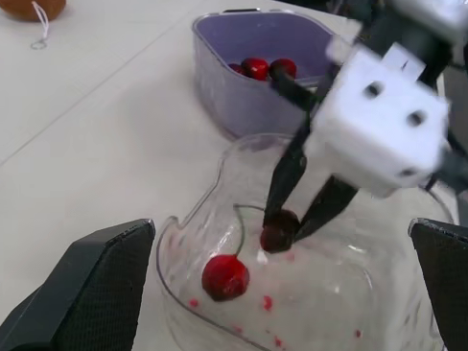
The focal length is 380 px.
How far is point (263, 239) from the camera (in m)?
0.28
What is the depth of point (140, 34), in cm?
50.2
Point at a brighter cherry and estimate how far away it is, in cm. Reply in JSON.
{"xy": [225, 277], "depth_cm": 24.8}
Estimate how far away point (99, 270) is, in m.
0.07
